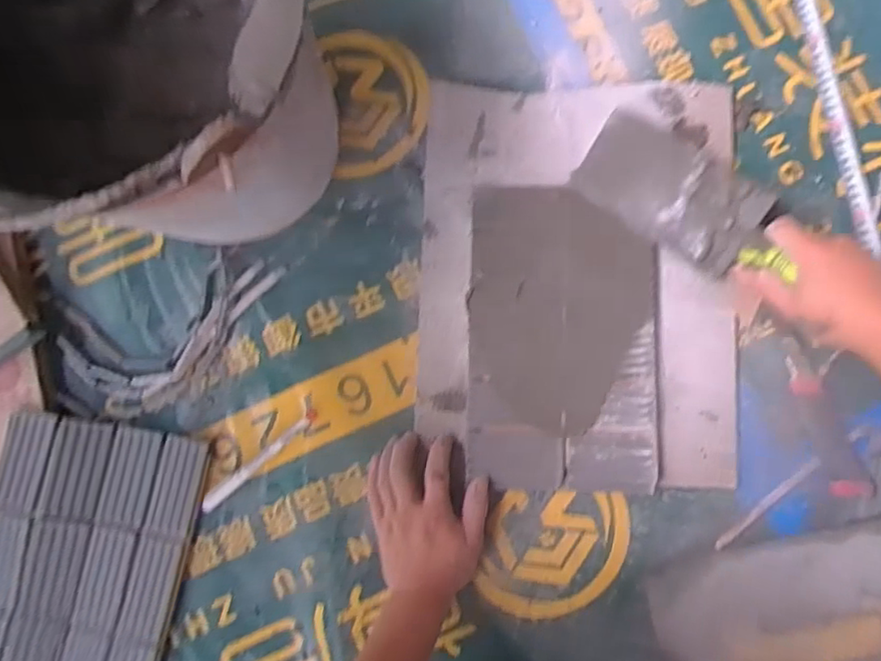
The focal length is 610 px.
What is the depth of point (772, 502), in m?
0.601
